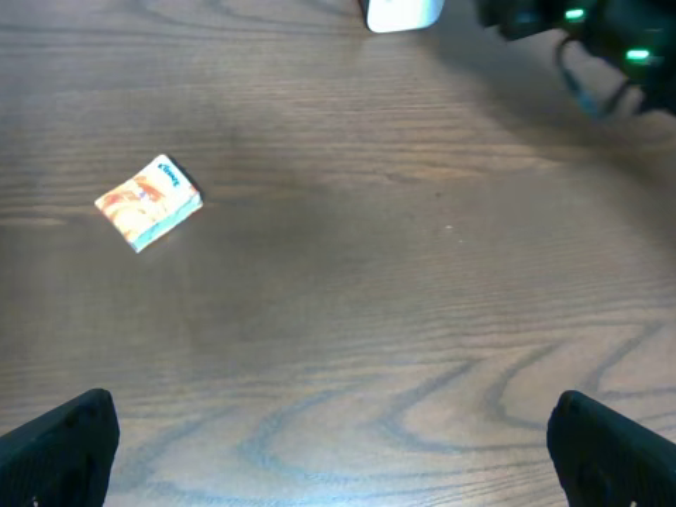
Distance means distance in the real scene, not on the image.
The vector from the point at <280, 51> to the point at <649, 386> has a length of 50cm.
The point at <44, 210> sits 40cm from the camera.
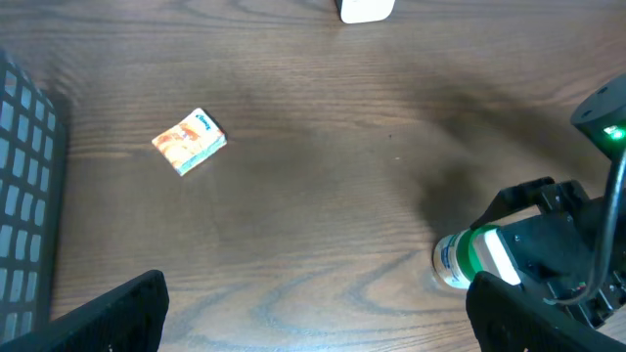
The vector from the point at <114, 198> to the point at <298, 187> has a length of 23cm.
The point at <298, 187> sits 42cm from the camera.
